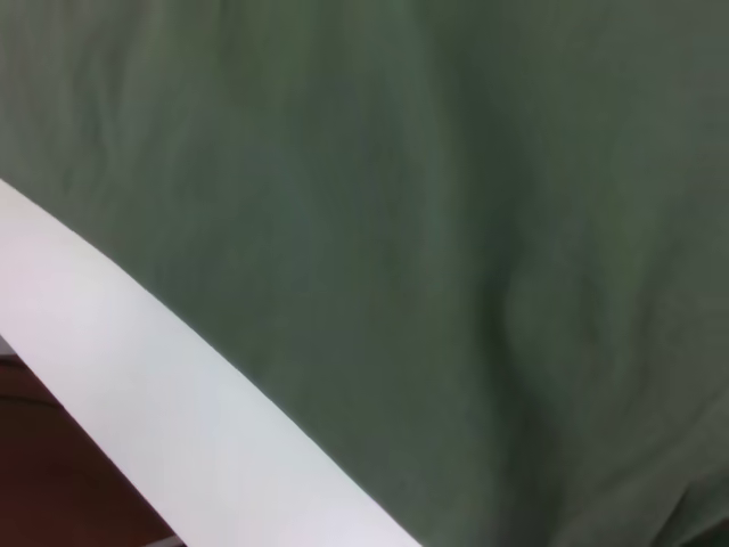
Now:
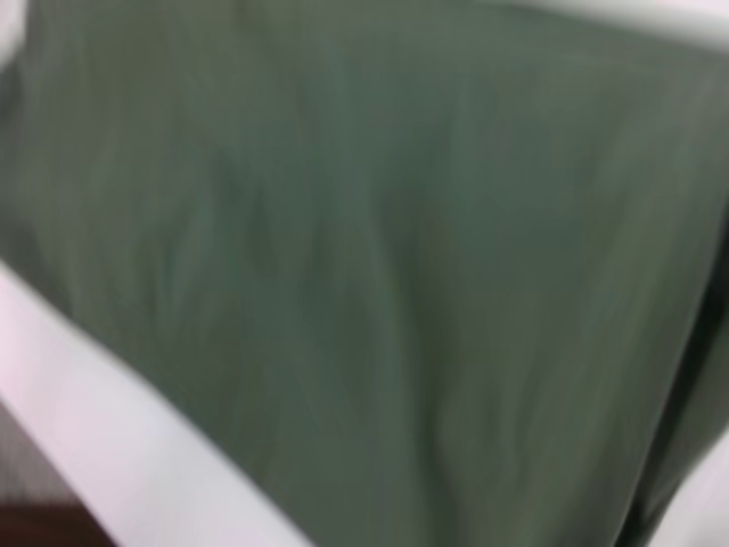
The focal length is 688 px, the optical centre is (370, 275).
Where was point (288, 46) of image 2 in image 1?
out of view
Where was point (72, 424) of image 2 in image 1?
[18, 291]
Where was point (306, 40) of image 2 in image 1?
out of view
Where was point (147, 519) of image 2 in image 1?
[118, 406]
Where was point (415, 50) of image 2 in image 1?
out of view
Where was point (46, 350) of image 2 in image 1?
out of view
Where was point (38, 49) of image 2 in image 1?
out of view
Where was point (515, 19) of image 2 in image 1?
out of view
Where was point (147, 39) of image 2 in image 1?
out of view
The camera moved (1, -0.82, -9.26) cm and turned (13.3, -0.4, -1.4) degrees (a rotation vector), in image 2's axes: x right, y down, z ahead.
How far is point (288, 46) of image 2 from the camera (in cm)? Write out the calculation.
Same point in image 1: out of view, so can't triangulate
Depth ≈ 38.7 cm
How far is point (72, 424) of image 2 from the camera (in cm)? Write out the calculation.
Same point in image 1: (18, 291)
Lens distortion: small
Corrected for the turn = (18, 291) rotated by (-13.3, 0.4, 1.4) degrees = (11, 445)
Shift in x = 11 − 72 = -61 px
Pixels from centre = 11 − 370 = -359 px
Depth = (focal length × move right − pixels from centre × move ahead) / shift = (688 × 1 − (-359) × (-9.26)) / (-61) = (688 − 3324.34) / (-61) = -2636.34 / (-61) = 43.2 cm
